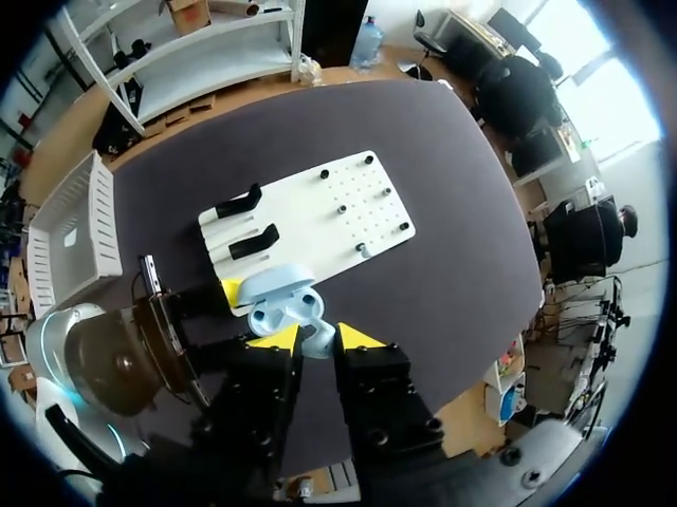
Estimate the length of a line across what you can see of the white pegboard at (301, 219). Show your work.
Actual size ≈ 15.7 cm
Endpoints: (285, 178), (326, 278)
Size in the image = √((326 − 285)² + (278 − 178)²) = 108 px
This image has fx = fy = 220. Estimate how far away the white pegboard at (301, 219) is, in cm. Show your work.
Depth = focal length × actual size ÷ size in the image = 220 × 15.7 ÷ 108 = 32.0 cm
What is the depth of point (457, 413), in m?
0.916
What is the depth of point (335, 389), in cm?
28.6
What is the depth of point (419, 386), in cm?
30.4
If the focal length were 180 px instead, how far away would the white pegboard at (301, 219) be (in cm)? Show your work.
Depth = focal length × actual size ÷ size in the image = 180 × 15.7 ÷ 108 = 26.2 cm
